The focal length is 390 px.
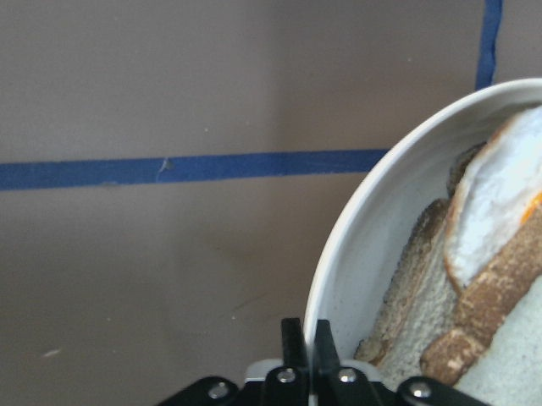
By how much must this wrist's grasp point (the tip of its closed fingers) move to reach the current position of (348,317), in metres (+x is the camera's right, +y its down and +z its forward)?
(0.019, -0.009, 0.006)

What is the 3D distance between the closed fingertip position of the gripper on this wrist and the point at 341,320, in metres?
0.02

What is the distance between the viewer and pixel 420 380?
0.11m

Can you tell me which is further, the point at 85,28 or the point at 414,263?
the point at 414,263

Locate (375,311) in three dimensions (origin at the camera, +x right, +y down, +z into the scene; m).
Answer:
(0.044, 0.046, 0.169)

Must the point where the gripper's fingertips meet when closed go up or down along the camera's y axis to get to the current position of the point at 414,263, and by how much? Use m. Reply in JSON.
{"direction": "up", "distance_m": 0.033}

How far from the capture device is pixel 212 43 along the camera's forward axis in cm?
14.9

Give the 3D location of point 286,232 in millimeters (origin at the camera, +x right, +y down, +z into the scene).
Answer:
(6, 12, 175)

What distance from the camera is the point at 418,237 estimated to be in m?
0.17

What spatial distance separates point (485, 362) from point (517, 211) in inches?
2.57

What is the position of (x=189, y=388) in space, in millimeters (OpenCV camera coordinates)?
(-23, 50, 107)

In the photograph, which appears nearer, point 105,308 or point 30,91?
point 30,91

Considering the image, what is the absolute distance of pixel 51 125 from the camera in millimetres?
143

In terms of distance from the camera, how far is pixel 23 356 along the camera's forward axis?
6.34 inches

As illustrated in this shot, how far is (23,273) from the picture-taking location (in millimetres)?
153

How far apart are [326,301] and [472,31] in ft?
0.44

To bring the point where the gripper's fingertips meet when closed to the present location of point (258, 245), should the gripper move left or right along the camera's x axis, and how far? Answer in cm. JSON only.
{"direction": "left", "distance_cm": 1.9}

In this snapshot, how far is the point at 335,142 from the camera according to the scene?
0.557ft

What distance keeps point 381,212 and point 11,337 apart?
0.16m

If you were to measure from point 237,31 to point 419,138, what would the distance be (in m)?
0.08

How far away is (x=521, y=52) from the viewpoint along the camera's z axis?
180 millimetres

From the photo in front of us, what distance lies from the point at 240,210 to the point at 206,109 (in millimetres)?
44

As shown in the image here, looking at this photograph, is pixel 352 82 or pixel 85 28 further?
pixel 352 82

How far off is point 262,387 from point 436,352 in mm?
80

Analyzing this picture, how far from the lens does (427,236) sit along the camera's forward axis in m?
0.16
